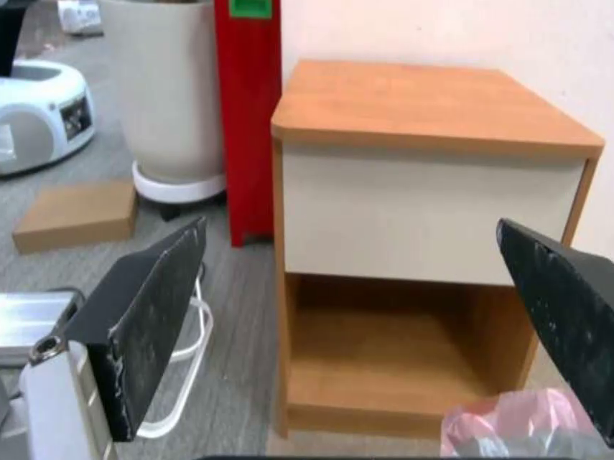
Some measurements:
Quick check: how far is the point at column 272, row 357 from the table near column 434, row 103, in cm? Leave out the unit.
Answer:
50.2
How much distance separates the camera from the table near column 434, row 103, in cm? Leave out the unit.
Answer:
48.0
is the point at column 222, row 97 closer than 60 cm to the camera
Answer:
no
